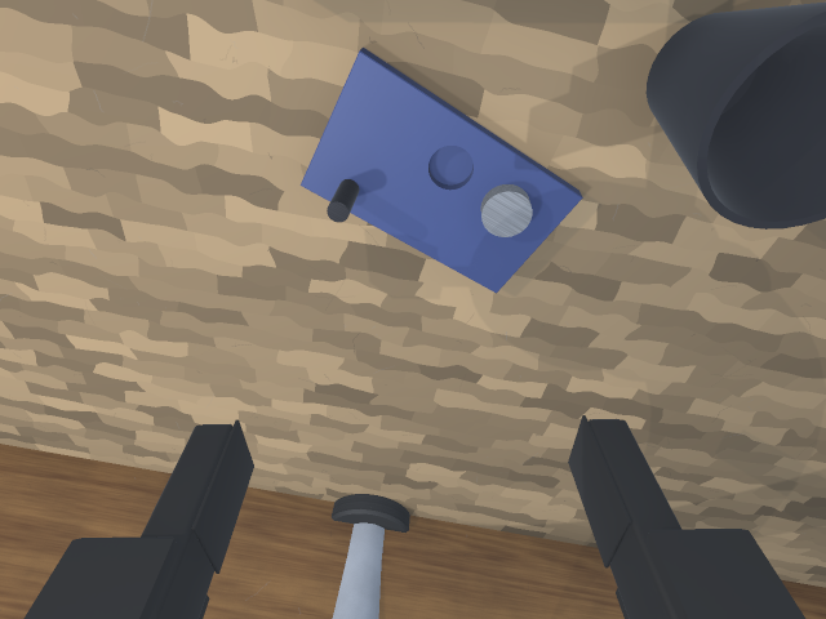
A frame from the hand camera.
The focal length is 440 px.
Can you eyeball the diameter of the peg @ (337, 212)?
roughly 1.1 cm
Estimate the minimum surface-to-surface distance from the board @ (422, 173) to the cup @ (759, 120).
roughly 4.7 cm
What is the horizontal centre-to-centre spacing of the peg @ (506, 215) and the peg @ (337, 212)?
roughly 8.8 cm
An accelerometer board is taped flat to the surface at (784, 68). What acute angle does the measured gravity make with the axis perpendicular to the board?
roughly 83°
